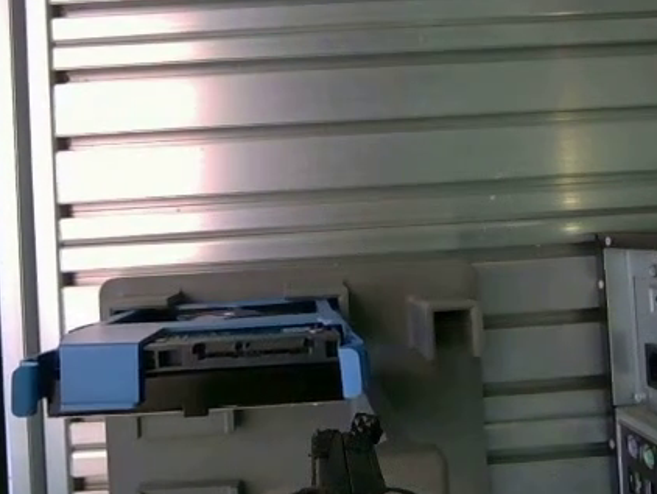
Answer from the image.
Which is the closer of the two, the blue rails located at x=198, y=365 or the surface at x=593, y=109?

the blue rails located at x=198, y=365

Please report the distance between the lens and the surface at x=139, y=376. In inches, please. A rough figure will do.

8 inches

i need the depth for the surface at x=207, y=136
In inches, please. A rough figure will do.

14 inches

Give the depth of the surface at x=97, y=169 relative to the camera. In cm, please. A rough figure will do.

35 centimeters

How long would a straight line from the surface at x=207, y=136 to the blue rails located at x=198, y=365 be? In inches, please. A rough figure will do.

7 inches

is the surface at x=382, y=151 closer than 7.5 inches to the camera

no

